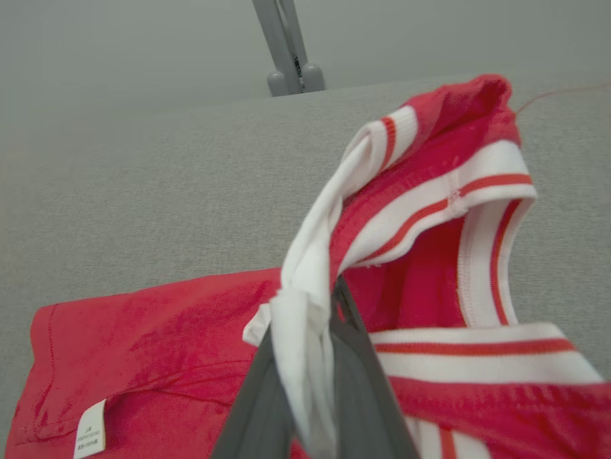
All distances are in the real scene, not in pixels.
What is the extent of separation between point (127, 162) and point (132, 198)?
65 mm

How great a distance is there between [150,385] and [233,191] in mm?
167

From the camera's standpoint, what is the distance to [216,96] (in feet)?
2.292

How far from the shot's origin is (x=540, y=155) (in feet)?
0.839

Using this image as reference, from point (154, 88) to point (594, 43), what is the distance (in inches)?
33.22

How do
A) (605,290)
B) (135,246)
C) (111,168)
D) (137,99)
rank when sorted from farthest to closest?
(137,99) → (111,168) → (135,246) → (605,290)

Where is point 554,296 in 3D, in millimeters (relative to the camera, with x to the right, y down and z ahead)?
(165, 44, 202)

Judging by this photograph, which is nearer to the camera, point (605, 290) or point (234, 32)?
point (605, 290)

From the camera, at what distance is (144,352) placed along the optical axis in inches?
8.66

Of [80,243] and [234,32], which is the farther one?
[234,32]

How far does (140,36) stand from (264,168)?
51.5cm

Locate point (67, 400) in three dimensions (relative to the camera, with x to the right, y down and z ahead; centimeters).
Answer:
(-16.9, 12.1, 21.9)

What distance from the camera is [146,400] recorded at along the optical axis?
0.690ft

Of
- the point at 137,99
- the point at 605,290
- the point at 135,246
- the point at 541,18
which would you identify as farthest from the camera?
the point at 137,99

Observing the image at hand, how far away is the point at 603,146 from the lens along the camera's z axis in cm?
24.9

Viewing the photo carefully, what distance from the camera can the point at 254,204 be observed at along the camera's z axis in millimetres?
282

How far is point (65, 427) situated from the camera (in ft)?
0.677

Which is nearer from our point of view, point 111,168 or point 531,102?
point 531,102

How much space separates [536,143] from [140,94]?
76.9cm

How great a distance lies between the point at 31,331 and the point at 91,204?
135mm

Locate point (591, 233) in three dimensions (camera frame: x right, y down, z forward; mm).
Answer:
(206, 3, 217)

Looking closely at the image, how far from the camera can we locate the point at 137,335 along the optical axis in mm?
228

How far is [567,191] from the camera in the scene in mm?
236
